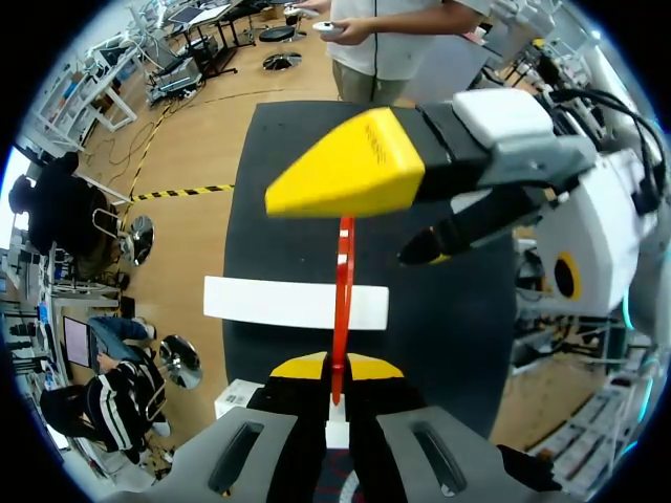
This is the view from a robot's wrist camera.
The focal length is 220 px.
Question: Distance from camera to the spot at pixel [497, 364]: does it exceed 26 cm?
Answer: Yes.

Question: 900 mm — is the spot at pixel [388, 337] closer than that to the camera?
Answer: Yes.

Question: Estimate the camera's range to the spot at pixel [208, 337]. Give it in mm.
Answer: 1101 mm.

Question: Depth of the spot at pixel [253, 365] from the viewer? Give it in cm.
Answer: 38.2 cm.

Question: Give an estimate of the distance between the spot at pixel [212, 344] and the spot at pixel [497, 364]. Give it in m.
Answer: 1.371 m.

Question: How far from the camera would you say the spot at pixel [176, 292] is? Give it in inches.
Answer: 44.0 in.

